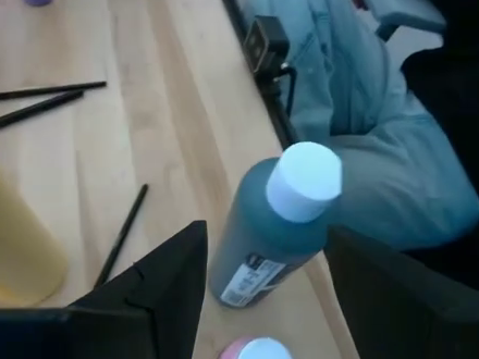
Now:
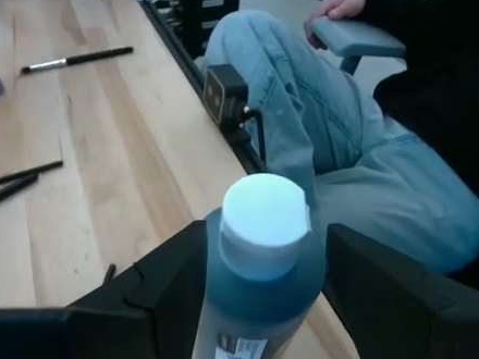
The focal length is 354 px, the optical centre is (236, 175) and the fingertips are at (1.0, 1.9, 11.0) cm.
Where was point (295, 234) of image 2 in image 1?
[327, 194]
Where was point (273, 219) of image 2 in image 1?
[314, 179]
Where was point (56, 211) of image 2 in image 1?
[98, 128]
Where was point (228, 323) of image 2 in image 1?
[259, 246]
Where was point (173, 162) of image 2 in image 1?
[208, 103]
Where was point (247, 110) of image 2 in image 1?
[284, 67]
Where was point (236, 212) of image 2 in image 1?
[290, 166]
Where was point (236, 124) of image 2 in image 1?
[271, 78]
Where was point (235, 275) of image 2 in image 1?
[273, 211]
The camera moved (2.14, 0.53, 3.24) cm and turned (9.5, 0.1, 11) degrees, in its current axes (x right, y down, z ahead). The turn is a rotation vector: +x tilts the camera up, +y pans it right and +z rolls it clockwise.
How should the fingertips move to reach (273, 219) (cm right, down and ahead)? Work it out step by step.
Match in image 1: (314, 179)
Lens distortion: small
Corrected for the turn = (314, 179) rotated by (-9.5, -0.1, -11) degrees = (319, 223)
Disparity in x = 319 - 273 = 46 px
Pixels from centre = 319 - 236 = 83 px
Depth = (focal length * move right - pixels from centre * move ahead) / disparity = (354 * 2.14 - 83 * 3.24) / 46 = (757.56 - 268.92) / 46 = 488.64 / 46 = 10.6 cm
Right of the camera = (x - centre x) * depth / focal length = (273 - 236) * 10.6 / 354 = 1.1 cm
Down from the camera = (y - centre y) * depth / focal length = (219 - 175) * 10.6 / 354 = 1.3 cm
Offset = (right, down, depth) - fingertips = (1.1, 1.3, 10.6) - (1.0, 1.9, 11.0) = (0.1, -0.6, -0.4) cm
Would closing now pinch that exact spot? yes
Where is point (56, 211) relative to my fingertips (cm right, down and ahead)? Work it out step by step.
Match in image 1: (98, 128)
Lens distortion: small
Corrected for the turn = (98, 128) rotated by (-9.5, -0.1, -11) degrees = (97, 214)
Disparity in x = 97 - 56 = 41 px
Pixels from centre = 97 - 236 = -139 px
Depth = (focal length * move right - pixels from centre * move ahead) / disparity = (354 * 2.14 - (-139) * 3.24) / 41 = (757.56 - (-450.36)) / 41 = 1207.92 / 41 = 29.5 cm
Right of the camera = (x - centre x) * depth / focal length = (56 - 236) * 29.5 / 354 = -15.0 cm
Down from the camera = (y - centre y) * depth / focal length = (211 - 175) * 29.5 / 354 = 3.0 cm
Offset = (right, down, depth) - fingertips = (-15.0, 3.0, 29.5) - (1.0, 1.9, 11.0) = (-16.0, 1.1, 18.5) cm
Would closing now pinch that exact spot? no
